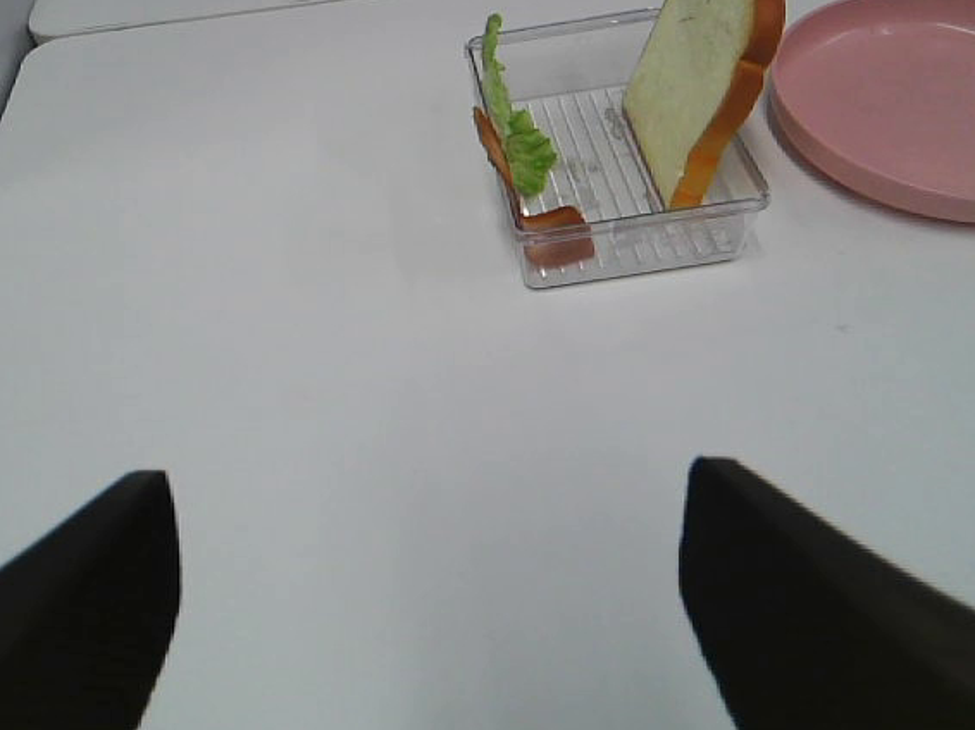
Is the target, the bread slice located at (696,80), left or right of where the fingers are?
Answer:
The bread slice located at (696,80)? right.
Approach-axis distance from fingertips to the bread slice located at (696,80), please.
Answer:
Around 14.8 inches to go.
